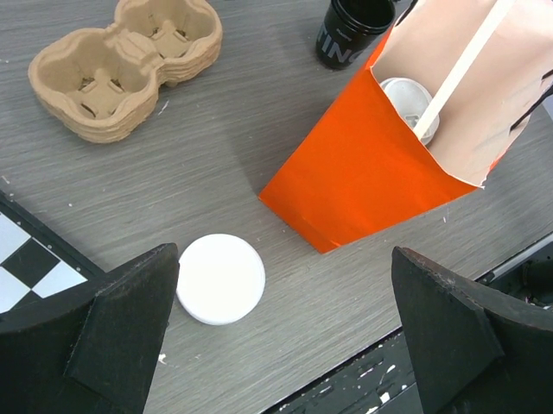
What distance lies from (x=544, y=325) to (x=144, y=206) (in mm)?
414

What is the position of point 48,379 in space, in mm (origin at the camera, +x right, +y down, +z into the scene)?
(-43, 33, 71)

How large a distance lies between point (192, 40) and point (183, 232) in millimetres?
241

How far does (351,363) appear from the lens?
17.36 inches

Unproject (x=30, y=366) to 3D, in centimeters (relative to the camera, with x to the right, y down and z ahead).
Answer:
(-4.3, 2.8, 6.6)

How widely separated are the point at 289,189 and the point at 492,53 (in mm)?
249

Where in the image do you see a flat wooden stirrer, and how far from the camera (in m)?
(460, 65), 0.339 m

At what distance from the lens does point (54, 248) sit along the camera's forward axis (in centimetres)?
37.2

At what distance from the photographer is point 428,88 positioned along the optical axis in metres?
0.44

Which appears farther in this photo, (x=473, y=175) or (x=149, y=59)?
(x=149, y=59)

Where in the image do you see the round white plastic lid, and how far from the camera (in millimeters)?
(220, 278), 387 millimeters

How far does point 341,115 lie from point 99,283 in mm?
213

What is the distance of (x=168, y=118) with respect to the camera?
46.9 cm

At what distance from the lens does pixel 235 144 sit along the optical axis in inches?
19.08

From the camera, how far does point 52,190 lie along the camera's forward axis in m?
0.41

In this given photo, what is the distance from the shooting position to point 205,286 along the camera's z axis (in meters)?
0.38

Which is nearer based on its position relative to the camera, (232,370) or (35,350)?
(35,350)

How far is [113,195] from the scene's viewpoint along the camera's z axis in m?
0.42

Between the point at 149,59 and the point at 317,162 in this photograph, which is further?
the point at 149,59
